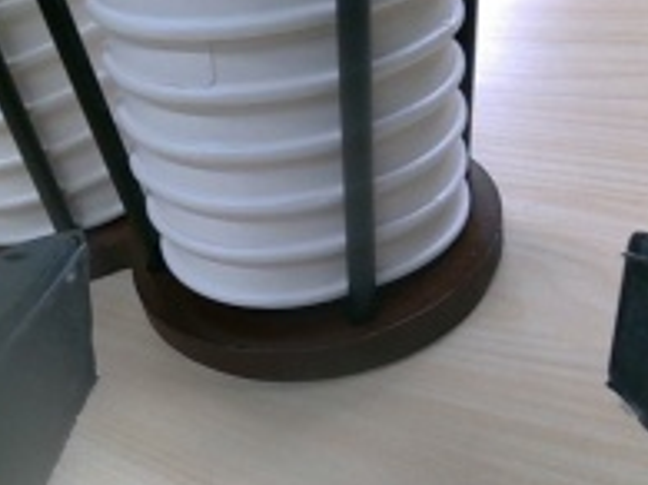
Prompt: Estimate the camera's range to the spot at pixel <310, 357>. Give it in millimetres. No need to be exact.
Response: 173

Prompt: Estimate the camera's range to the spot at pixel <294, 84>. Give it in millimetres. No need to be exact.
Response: 143

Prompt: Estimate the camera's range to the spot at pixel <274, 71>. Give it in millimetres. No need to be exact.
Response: 143

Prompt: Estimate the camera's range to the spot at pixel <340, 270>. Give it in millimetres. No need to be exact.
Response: 171

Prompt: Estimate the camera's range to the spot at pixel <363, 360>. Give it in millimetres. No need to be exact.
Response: 175

